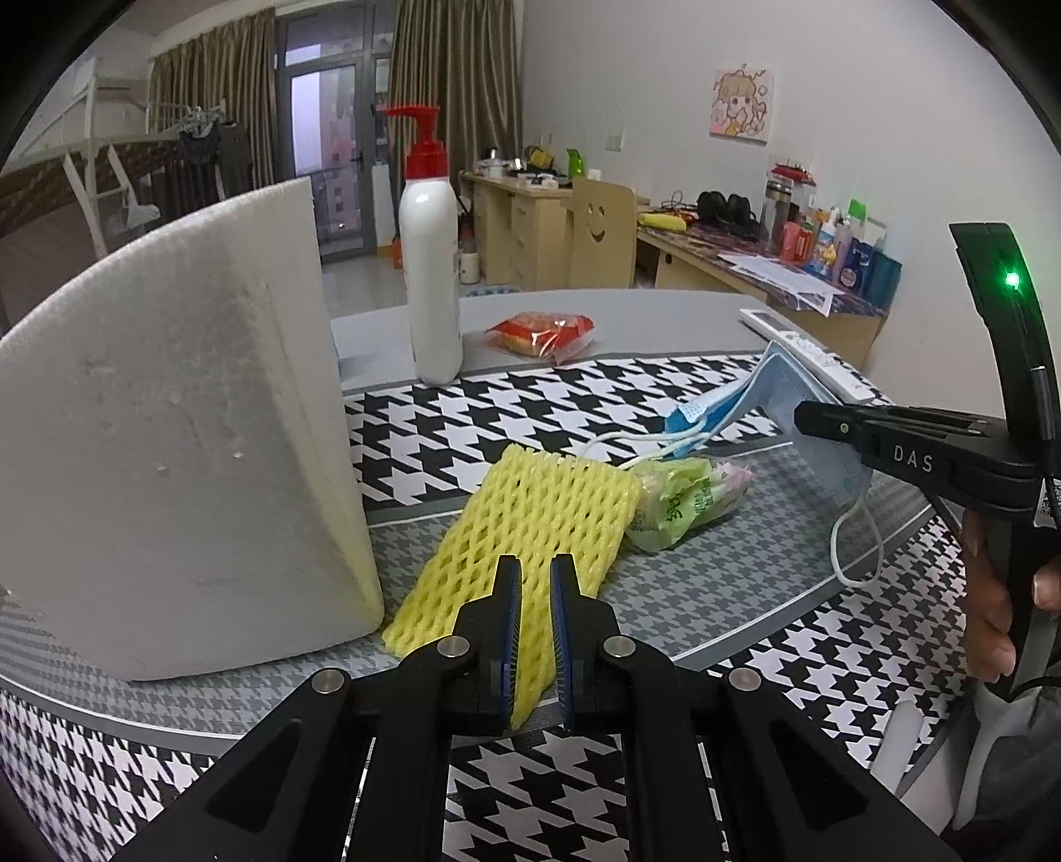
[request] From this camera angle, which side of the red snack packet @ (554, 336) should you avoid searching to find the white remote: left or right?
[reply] left
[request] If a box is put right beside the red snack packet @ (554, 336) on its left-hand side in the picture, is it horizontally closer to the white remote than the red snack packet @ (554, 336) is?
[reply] no
